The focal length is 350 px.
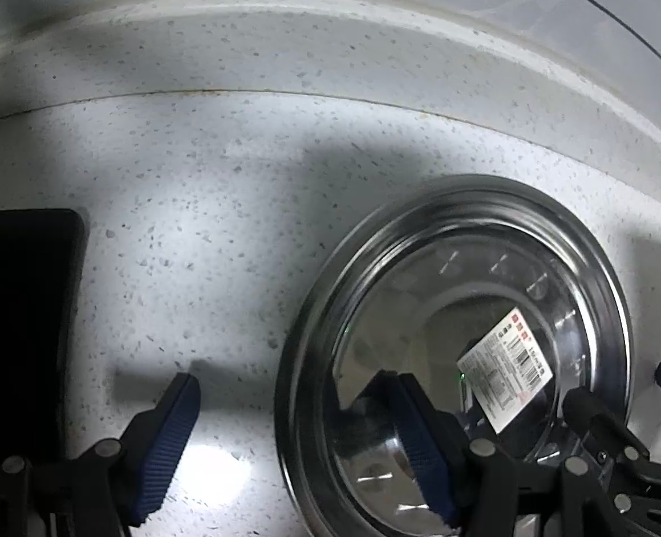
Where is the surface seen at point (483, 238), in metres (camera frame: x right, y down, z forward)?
(0.071, -0.015, 0.153)

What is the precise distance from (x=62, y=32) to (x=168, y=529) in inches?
9.78

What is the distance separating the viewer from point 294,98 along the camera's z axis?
168mm

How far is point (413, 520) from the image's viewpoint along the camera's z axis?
12.6 cm

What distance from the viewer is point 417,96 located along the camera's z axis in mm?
162

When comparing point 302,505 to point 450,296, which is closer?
point 302,505

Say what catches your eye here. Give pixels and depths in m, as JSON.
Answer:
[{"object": "speckled white countertop", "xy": [210, 244], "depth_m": 0.148}, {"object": "stainless steel bowl", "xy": [461, 301], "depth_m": 0.151}, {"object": "white barcode sticker", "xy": [506, 378], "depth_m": 0.148}]

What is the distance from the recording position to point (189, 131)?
6.25 inches

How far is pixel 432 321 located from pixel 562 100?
13.7 centimetres

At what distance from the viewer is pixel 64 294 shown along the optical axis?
124 millimetres

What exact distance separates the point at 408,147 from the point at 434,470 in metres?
0.146

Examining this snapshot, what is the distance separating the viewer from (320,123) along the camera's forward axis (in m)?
0.167

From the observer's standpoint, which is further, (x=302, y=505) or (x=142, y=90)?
(x=142, y=90)

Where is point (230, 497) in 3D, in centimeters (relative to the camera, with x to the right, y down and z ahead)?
(-4.1, 10.0, 12.6)

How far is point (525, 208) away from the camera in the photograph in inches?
5.70

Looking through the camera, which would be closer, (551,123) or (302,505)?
(302,505)

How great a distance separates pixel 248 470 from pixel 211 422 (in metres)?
0.027

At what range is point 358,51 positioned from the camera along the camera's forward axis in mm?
138
